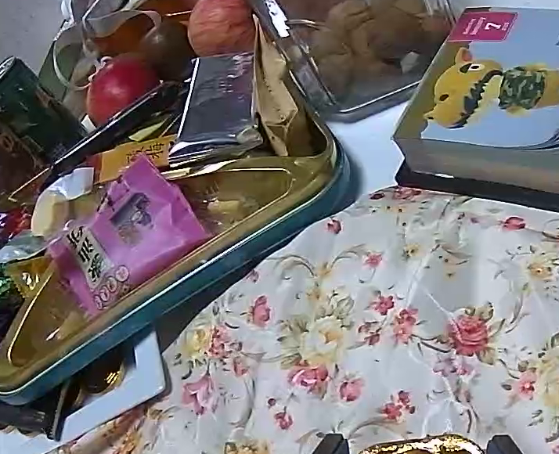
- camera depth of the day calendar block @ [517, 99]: 317 mm
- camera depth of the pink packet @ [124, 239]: 379 mm
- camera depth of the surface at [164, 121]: 455 mm
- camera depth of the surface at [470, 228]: 326 mm
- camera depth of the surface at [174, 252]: 372 mm
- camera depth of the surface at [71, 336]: 371 mm
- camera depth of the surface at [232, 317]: 354 mm
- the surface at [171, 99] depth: 456 mm
